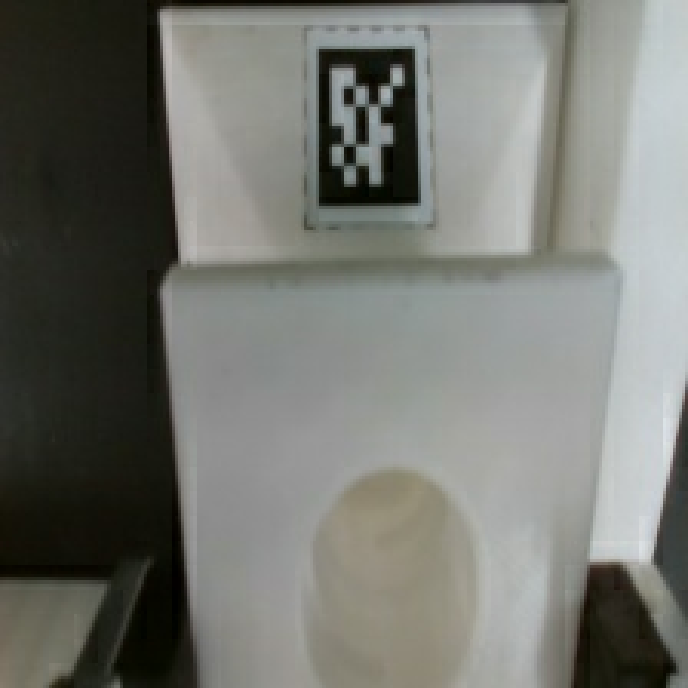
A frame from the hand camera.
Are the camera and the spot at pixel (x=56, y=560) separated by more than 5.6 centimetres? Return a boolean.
True

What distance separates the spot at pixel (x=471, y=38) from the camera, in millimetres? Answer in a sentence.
The camera is separated from the spot at pixel (x=471, y=38) by 100 millimetres.

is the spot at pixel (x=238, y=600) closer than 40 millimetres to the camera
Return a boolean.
False

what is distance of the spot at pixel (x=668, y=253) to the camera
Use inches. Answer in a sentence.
In this image, the depth of the spot at pixel (x=668, y=253) is roughly 4 inches.

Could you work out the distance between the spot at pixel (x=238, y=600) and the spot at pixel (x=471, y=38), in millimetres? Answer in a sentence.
distance from the spot at pixel (x=238, y=600) to the spot at pixel (x=471, y=38) is roughly 77 millimetres

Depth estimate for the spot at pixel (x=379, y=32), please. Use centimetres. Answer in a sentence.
Along the camera's viewing axis, the spot at pixel (x=379, y=32) is 10 centimetres out.

